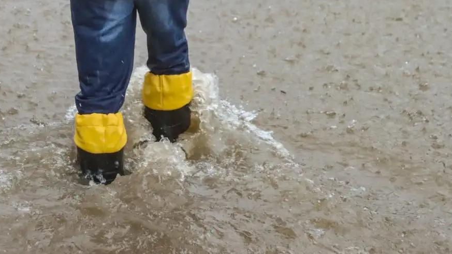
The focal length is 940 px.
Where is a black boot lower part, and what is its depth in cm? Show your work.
Pixel: (169, 122)
Opposite edges: (149, 122), (190, 121)
Apparent size = sqrt((190 - 149)^2 + (122 - 121)^2) = 41 px
True size ≈ 13.6 cm
Distance = focal length * true size / apparent size = 940 * 13.6 / 41 = 311.8 cm
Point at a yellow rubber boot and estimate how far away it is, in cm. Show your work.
Pixel: (100, 146)
Opposite edges: (98, 114), (103, 183)
Apparent size = sqrt((103 - 98)^2 + (183 - 114)^2) = 69 px
True size ≈ 21.1 cm
Distance = focal length * true size / apparent size = 940 * 21.1 / 69 = 287.4 cm
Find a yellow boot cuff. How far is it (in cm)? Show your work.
Pixel: (100, 133)
Opposite edges: (75, 131), (125, 134)
Apparent size = sqrt((125 - 75)^2 + (134 - 131)^2) = 50 px
True size ≈ 15.1 cm
Distance = focal length * true size / apparent size = 940 * 15.1 / 50 = 283.9 cm
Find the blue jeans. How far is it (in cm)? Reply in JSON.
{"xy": [118, 36], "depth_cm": 276.0}
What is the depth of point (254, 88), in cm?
348.0
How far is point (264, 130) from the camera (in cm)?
323.2
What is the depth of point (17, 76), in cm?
351.5
